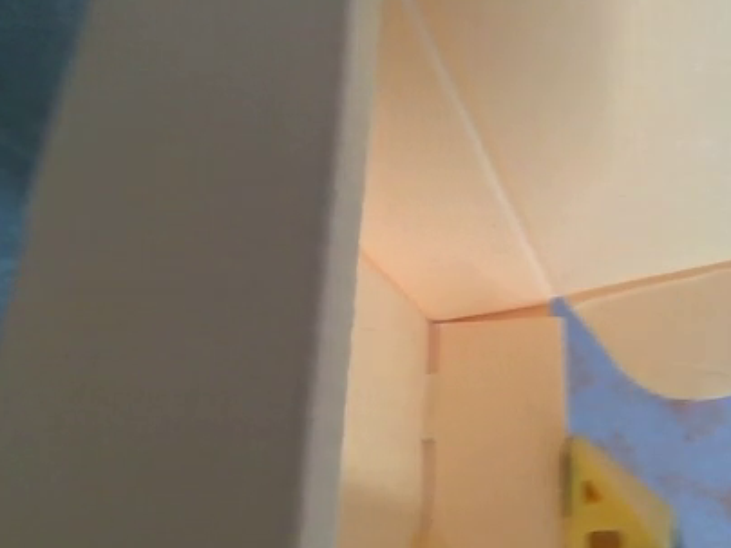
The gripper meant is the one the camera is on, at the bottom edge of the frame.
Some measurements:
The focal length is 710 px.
- the paper box at [634, 76] up/down from approach axis (gripper frame): 47mm up
- left or right from the gripper to the paper box at [634, 76]: right
